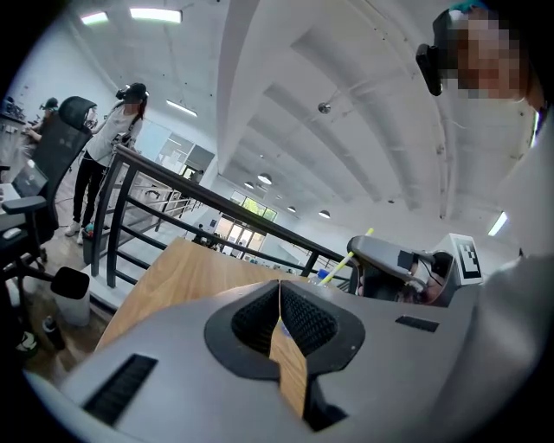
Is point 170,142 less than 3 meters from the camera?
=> No.
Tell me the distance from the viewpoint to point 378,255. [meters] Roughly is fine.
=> 0.13 meters.
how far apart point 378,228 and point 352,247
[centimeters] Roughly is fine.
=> 644 centimeters.
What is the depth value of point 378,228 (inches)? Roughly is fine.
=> 193 inches.
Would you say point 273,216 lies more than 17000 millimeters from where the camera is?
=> No.
